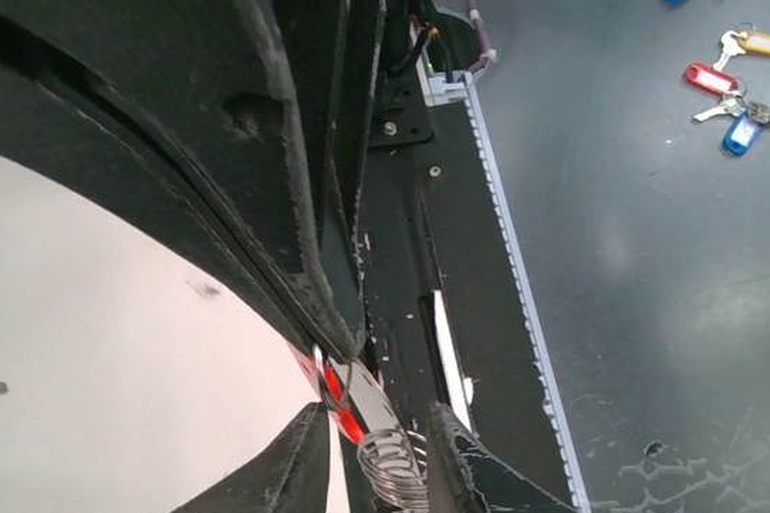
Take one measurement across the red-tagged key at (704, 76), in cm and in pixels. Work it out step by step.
True size: about 4.6 cm
Opposite edges: (686, 68), (734, 90)
Size in the image = sqrt((734 - 686)^2 + (90 - 68)^2) = 53 px
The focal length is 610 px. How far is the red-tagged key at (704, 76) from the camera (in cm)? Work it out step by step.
Distance = focal length * true size / size in the image = 610 * 4.6 / 53 = 52.9 cm
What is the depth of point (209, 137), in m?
0.077
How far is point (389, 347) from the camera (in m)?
0.459
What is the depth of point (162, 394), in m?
0.445
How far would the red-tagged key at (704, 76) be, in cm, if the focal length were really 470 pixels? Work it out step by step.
Distance = focal length * true size / size in the image = 470 * 4.6 / 53 = 40.8 cm
